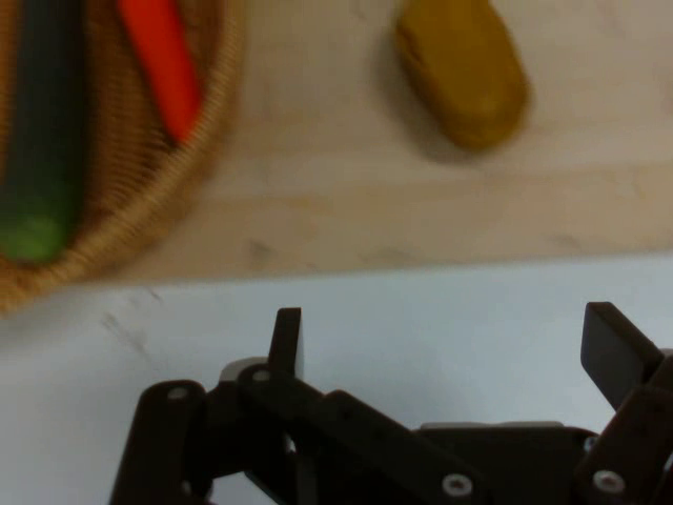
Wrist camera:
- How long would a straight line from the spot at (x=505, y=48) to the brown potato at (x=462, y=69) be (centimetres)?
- 2.4cm
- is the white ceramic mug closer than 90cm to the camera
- I don't see the white ceramic mug anywhere in the frame.
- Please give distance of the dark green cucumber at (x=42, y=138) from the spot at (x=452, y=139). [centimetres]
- 21.5cm
